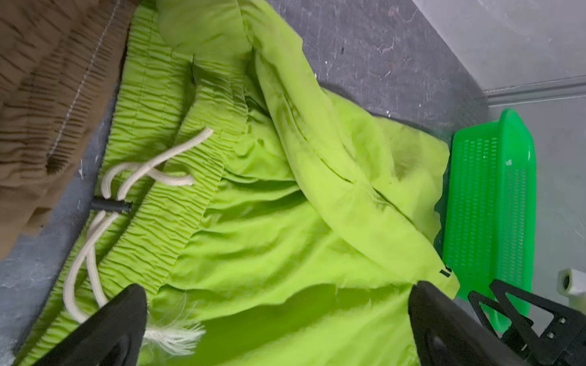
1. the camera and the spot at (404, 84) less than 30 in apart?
Yes
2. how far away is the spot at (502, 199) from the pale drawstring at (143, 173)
Estimated: 22.0 in.
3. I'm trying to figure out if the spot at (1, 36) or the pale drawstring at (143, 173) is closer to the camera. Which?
the spot at (1, 36)
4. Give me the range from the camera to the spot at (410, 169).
Somewhere near 15.5 in.
